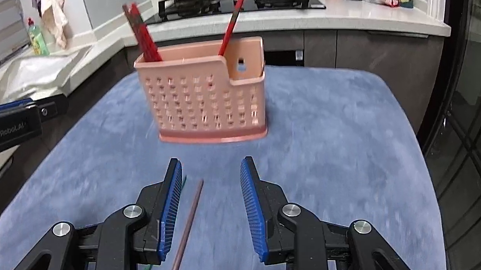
<question>Hey, how wide's the pink perforated utensil basket (cm)? Round it. Tell me briefly.</question>
<answer>Something like 18 cm.</answer>
